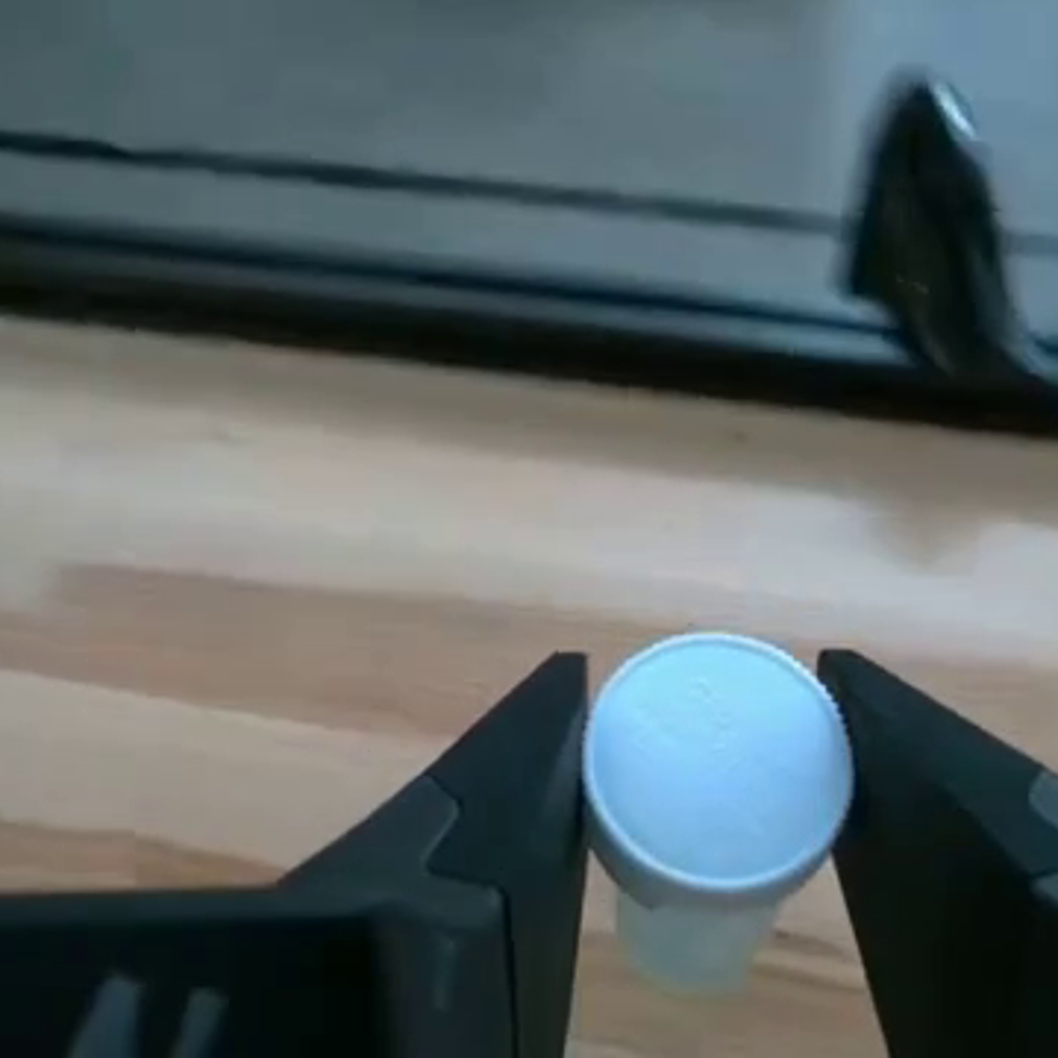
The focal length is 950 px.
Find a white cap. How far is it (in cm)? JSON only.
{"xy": [718, 762], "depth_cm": 9.0}
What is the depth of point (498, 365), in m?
0.23
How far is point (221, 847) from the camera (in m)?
0.16
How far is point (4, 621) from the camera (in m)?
0.19
